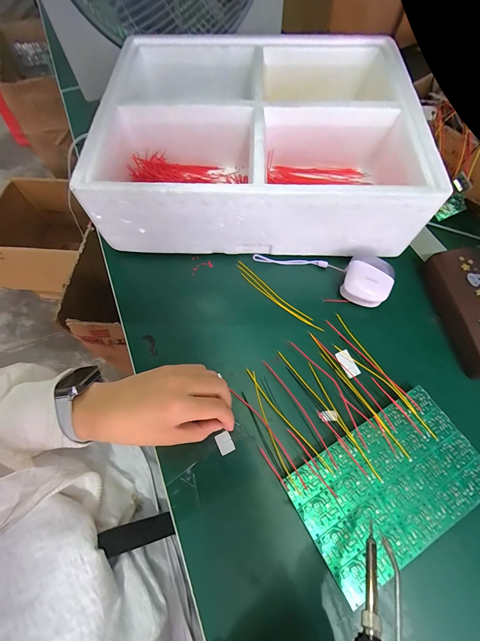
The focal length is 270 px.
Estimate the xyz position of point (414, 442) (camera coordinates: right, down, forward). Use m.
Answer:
(0.169, 0.118, 0.266)

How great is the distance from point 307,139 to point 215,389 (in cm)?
35.1

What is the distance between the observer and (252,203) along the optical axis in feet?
0.938

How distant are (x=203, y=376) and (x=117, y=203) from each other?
202 mm

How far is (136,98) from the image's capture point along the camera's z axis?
37.4cm

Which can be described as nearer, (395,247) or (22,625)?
(22,625)

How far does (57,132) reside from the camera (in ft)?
3.982

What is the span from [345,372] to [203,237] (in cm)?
23.1

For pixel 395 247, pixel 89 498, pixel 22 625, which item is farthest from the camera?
pixel 395 247

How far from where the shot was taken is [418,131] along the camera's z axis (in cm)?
31.1

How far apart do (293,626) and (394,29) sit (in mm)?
935

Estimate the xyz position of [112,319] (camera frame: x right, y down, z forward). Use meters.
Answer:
(-0.280, -0.002, 0.603)

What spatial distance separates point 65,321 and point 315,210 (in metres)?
0.575

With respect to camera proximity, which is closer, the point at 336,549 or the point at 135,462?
the point at 336,549

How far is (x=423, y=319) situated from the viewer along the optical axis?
339 millimetres

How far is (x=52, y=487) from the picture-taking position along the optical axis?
232 millimetres

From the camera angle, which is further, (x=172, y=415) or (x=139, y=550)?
(x=139, y=550)

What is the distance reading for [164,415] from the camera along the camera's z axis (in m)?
0.228

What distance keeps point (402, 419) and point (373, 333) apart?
4.46 inches

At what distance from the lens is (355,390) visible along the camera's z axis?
11.63 inches

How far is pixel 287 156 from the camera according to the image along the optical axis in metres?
0.396

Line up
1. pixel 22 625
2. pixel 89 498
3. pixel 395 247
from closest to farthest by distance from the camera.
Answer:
pixel 22 625 → pixel 89 498 → pixel 395 247

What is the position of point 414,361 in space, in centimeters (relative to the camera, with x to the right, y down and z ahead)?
(21.0, 4.9, 32.9)
